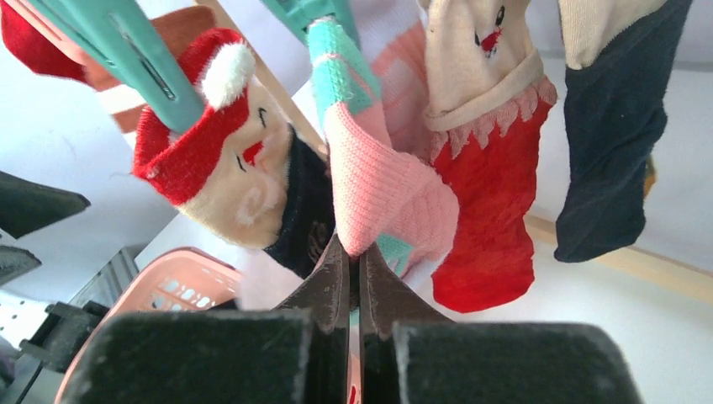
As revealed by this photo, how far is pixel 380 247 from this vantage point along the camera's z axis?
124mm

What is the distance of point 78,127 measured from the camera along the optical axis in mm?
667

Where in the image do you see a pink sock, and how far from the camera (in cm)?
(378, 185), 10.9 cm

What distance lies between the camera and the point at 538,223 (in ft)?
1.314

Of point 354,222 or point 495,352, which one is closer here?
point 495,352

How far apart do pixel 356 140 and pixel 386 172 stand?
1.3 centimetres

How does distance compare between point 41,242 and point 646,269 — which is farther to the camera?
point 41,242

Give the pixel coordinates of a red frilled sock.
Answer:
[492, 219]

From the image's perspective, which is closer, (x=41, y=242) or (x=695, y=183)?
(x=695, y=183)

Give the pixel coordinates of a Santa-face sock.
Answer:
(228, 161)

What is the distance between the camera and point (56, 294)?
29.35 inches

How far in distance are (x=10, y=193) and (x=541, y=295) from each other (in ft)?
1.581

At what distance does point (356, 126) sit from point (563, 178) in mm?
405

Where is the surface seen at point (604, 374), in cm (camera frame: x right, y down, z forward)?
(2.1, 1.5, 3.1)

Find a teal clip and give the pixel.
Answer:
(324, 13)

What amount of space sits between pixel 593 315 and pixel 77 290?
0.932 m

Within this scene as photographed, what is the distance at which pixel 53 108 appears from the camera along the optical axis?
25.00 inches

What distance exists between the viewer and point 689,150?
0.384m

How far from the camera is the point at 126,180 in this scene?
2.464ft

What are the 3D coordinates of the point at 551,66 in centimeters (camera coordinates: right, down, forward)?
(29.3, -20.7, 54.8)

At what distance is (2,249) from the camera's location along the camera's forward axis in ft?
0.805
